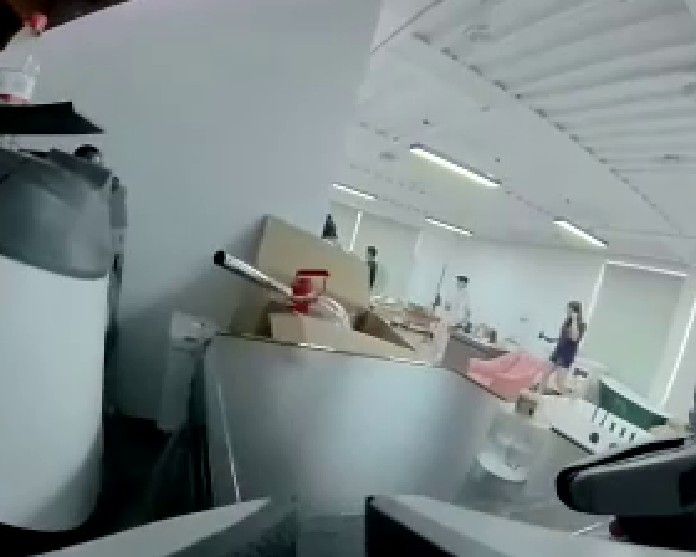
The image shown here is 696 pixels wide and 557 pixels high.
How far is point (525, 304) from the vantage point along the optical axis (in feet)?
20.515

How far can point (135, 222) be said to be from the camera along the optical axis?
137.4 centimetres

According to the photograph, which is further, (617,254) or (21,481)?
(617,254)

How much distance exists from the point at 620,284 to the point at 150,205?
666.4 centimetres

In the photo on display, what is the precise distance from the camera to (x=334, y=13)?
5.140 feet

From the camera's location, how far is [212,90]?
141.0 cm

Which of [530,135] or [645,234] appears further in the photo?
[645,234]

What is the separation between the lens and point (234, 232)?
1.574m

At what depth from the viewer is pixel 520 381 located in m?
4.025

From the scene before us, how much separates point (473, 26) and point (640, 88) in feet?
3.856

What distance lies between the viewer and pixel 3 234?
0.753 ft

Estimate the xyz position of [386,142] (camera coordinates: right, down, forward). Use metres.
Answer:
(0.483, -1.692, 4.581)

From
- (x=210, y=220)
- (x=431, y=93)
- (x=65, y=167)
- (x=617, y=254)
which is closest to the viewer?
(x=65, y=167)

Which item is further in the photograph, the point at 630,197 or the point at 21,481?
the point at 630,197

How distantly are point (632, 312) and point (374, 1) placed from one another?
593.4cm

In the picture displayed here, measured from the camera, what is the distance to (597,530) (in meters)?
0.299

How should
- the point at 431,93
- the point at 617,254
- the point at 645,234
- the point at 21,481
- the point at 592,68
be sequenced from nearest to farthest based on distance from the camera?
the point at 21,481 → the point at 592,68 → the point at 431,93 → the point at 645,234 → the point at 617,254

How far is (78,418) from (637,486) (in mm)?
473

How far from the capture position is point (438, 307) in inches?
258.30

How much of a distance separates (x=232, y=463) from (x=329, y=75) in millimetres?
1727

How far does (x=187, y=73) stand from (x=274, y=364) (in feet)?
4.395

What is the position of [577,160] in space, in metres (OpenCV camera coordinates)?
(2.310, -1.221, 3.441)

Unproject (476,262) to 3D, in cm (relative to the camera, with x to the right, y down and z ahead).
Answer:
(225.8, -30.6, 648.9)
